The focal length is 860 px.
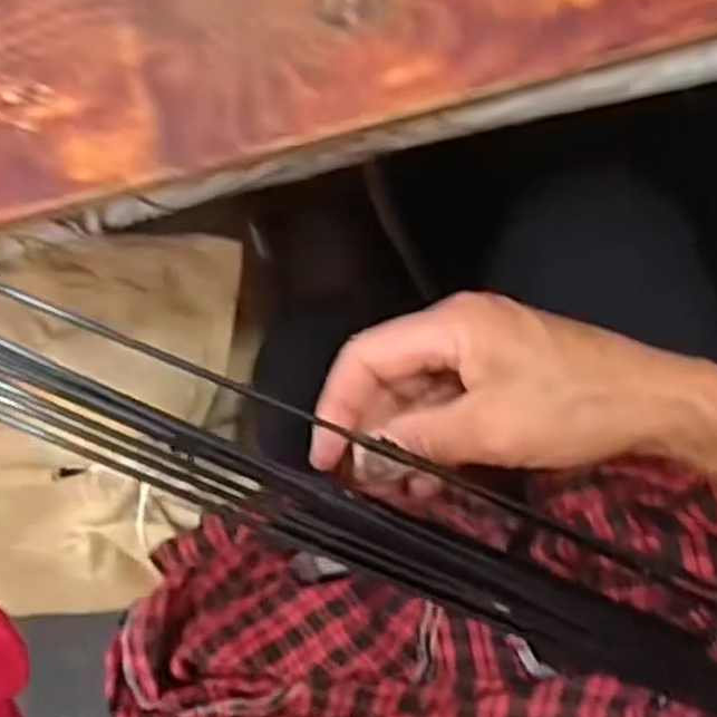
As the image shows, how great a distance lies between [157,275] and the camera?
2.350ft

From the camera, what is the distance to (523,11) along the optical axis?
0.367 metres

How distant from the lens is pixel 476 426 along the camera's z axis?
31.2 cm

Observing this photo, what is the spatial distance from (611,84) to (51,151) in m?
0.247

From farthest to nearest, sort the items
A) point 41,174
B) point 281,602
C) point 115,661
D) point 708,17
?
point 115,661 → point 281,602 → point 41,174 → point 708,17

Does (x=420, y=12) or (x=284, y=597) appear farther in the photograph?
(x=284, y=597)

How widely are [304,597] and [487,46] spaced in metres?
0.284

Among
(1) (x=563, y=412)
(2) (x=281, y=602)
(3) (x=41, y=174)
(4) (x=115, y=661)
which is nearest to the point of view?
(1) (x=563, y=412)

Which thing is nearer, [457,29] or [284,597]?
[457,29]

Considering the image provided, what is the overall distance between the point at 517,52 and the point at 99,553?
2.189 ft

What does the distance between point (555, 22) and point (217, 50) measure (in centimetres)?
14.8

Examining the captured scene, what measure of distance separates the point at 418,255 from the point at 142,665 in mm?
658

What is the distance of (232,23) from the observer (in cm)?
38.6

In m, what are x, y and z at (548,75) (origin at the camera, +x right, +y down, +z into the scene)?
(0.084, -0.124, 0.366)

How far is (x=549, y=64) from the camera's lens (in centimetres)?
36.4

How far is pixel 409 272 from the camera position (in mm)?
1070

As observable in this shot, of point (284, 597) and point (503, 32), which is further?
point (284, 597)

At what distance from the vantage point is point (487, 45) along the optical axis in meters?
0.368

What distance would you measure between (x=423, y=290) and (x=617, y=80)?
702 millimetres

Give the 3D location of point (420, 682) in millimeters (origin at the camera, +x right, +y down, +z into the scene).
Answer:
(34, 168, 449)

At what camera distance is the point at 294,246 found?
103.9 cm

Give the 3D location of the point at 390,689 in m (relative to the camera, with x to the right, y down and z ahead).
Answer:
(0.019, 0.170, 0.447)

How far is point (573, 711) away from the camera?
39.9 centimetres
